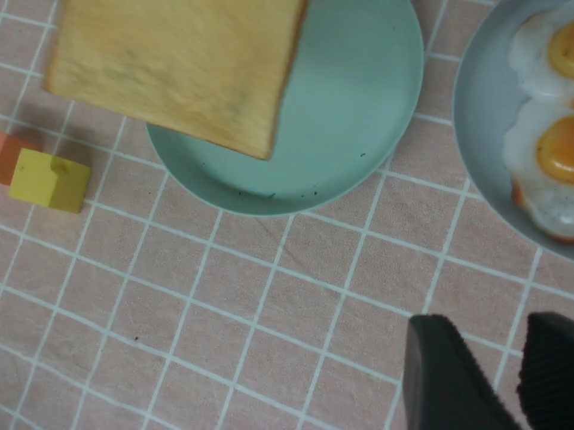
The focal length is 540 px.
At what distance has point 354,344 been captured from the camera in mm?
328

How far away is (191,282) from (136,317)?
4.7 cm

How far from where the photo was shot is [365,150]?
0.34 metres

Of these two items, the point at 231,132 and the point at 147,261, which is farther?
the point at 147,261

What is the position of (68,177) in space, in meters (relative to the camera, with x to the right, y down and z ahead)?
(-0.152, -0.026, 0.375)

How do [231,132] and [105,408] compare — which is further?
[105,408]

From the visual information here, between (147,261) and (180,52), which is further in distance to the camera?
(147,261)

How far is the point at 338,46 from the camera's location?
0.36 m

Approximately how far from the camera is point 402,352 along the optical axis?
1.051ft

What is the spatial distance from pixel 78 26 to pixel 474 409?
0.858 feet

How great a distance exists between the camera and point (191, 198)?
0.37 meters

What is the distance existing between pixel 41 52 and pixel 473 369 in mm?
435

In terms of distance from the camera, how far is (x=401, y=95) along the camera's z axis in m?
0.34

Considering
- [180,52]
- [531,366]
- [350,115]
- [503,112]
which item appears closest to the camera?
[531,366]

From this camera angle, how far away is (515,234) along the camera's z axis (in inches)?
12.45

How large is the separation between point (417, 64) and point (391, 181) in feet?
0.23

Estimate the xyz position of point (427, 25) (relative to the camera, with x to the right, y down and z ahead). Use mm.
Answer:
(89, -120, 351)

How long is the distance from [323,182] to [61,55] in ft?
0.55

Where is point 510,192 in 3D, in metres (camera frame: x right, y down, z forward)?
(0.127, -0.013, 0.315)

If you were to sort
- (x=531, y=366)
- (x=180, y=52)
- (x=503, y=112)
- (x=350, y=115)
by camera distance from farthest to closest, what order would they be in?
(x=350, y=115)
(x=503, y=112)
(x=180, y=52)
(x=531, y=366)

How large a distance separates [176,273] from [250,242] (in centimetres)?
5.7

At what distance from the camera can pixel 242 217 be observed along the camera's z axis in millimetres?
361

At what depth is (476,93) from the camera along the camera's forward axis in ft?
1.08
